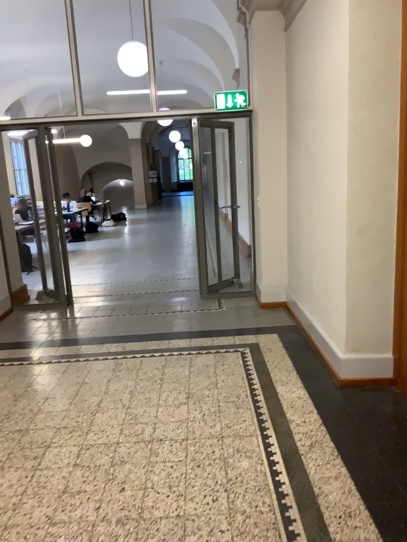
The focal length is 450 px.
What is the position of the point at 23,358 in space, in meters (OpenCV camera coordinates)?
(-1.56, 0.81, 3.94)

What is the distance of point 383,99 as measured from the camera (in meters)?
2.76

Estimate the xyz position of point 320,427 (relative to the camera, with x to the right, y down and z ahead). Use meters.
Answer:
(0.68, 0.94, 2.62)

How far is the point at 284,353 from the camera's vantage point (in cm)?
370

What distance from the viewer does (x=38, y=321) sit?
486cm

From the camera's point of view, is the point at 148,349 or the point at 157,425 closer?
the point at 157,425

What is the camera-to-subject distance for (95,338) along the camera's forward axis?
4293 mm

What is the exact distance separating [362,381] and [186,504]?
1.58 m

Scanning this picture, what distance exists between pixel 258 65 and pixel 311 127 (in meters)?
1.34

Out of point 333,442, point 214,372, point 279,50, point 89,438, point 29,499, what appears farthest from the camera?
point 279,50

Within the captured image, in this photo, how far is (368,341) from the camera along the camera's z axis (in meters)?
3.11

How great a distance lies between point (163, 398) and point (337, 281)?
1440 millimetres

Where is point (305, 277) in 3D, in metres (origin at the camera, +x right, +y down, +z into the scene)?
(0.98, 0.12, 4.32)

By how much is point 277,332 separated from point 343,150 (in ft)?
6.31

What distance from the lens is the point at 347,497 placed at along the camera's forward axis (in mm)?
2059

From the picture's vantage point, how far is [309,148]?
12.6 ft

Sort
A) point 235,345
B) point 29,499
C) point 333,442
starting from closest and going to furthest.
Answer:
point 29,499 → point 333,442 → point 235,345

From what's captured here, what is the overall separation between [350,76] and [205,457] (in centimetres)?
237

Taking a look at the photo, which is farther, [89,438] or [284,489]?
[89,438]

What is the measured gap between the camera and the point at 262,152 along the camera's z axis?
187 inches

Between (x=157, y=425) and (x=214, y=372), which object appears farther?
(x=214, y=372)

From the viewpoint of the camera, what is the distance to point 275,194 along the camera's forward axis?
4.80 metres

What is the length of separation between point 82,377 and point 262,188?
266cm
